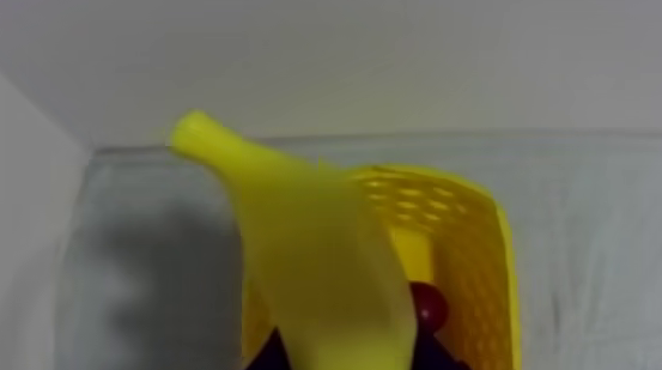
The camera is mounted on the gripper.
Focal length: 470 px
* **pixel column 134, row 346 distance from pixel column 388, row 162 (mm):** 333
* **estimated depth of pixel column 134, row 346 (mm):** 437
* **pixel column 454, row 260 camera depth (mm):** 395
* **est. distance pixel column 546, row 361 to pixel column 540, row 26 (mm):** 301
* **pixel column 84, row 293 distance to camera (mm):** 467
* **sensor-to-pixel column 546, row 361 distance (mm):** 381
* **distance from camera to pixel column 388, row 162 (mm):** 481
